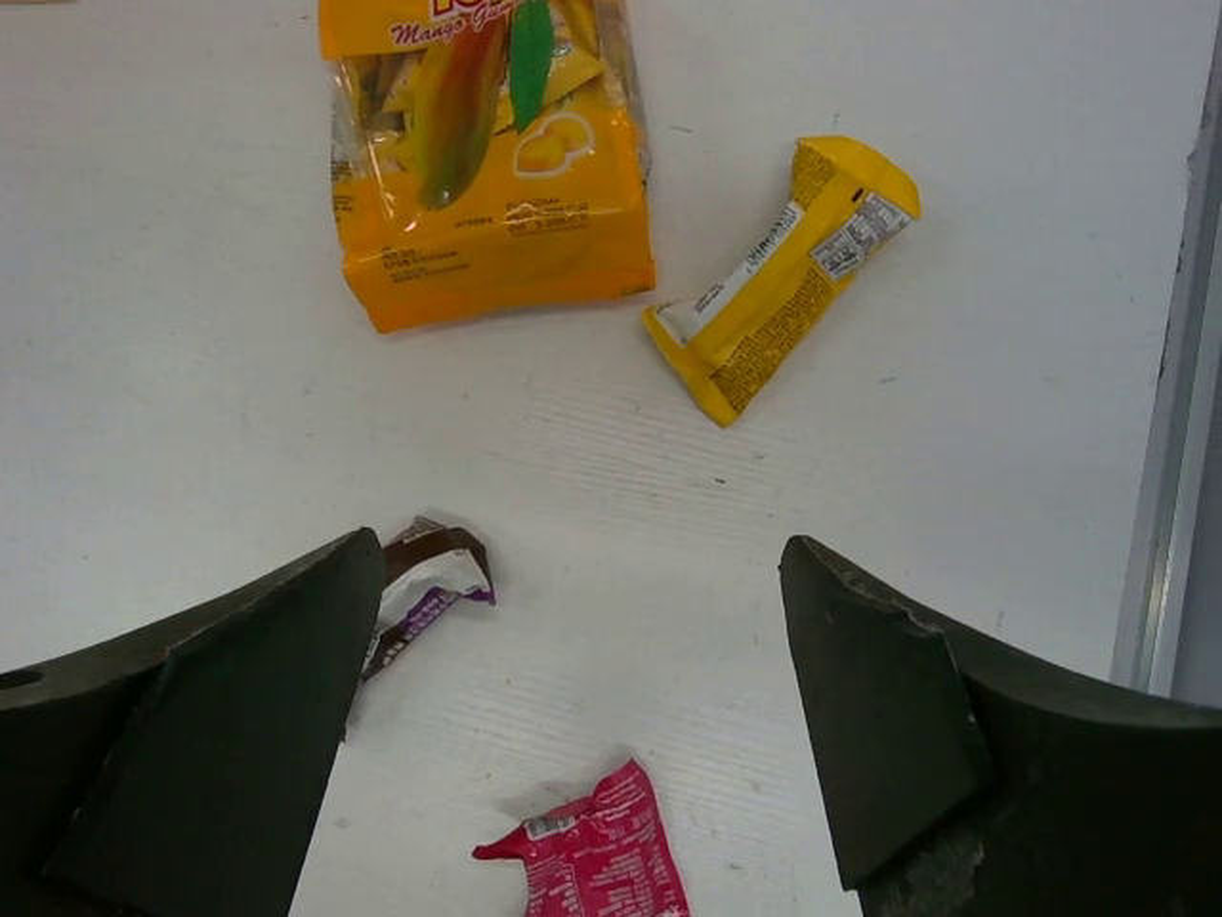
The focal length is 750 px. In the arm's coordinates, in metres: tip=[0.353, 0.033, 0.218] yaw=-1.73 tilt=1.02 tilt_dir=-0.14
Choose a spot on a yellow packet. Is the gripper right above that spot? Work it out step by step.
Yellow packet: at (728, 339)
Going straight down, the gripper lands at: (613, 563)
Gap right in the image ≈ 0.052 m
Gap up in the image ≈ 0.099 m
Image right, in the arm's axes = (cos(yaw), sin(yaw)) = (cos(-1.73), sin(-1.73)) = (-0.159, -0.987)
Image up, in the arm's axes = (-sin(yaw), cos(yaw)) = (0.987, -0.159)
Move = gap right * image right + gap up * image up = 0.052 * (-0.159, -0.987) + 0.099 * (0.987, -0.159) = (0.089, -0.067) m
Target = tip + move = (0.353, 0.033) + (0.089, -0.067) = (0.442, -0.034) m
Distance to move = sqrt(0.089^2 + (-0.067)^2) = 0.111 m
Lined up (within 0.02 m)? 0.111 >= 0.02, so no
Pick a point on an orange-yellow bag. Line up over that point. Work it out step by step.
Orange-yellow bag: at (489, 153)
Going straight down, the gripper lands at: (613, 563)
Gap right in the image ≈ -0.049 m
Gap up in the image ≈ 0.165 m
Image right, in the arm's axes = (cos(yaw), sin(yaw)) = (cos(-1.73), sin(-1.73)) = (-0.159, -0.987)
Image up, in the arm's axes = (-sin(yaw), cos(yaw)) = (0.987, -0.159)
Move = gap right * image right + gap up * image up = -0.049 * (-0.159, -0.987) + 0.165 * (0.987, -0.159) = (0.171, 0.022) m
Target = tip + move = (0.353, 0.033) + (0.171, 0.022) = (0.524, 0.055) m
Distance to move = sqrt(0.171^2 + 0.022^2) = 0.172 m
Lined up before moving (within 0.02 m)? 0.172 >= 0.02, so no
